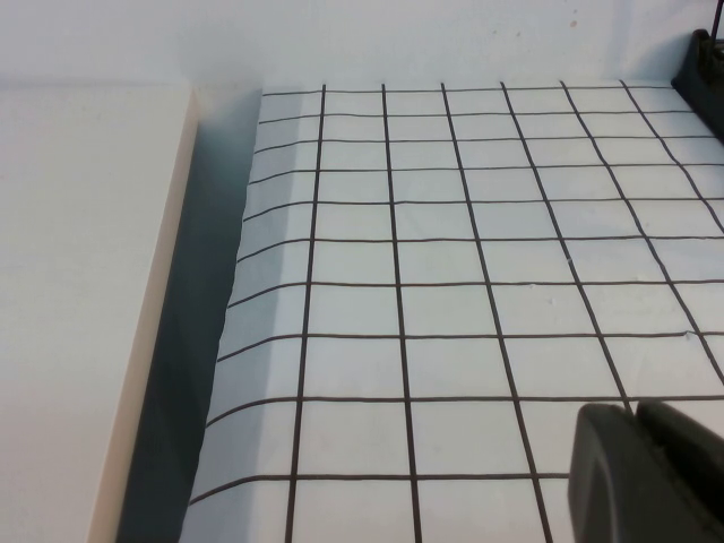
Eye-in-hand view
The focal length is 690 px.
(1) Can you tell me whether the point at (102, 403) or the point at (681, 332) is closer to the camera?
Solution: the point at (102, 403)
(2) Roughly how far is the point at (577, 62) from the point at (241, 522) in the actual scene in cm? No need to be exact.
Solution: 50 centimeters
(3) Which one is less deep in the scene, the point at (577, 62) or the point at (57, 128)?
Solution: the point at (57, 128)
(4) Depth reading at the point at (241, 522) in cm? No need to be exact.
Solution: 30 centimeters
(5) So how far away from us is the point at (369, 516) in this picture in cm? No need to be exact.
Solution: 30 centimeters
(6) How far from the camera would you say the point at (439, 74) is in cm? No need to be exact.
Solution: 61 centimeters
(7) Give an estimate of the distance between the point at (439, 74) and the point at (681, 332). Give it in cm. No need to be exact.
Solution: 32 centimeters
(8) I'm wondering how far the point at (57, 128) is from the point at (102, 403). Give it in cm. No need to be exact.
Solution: 29 centimeters
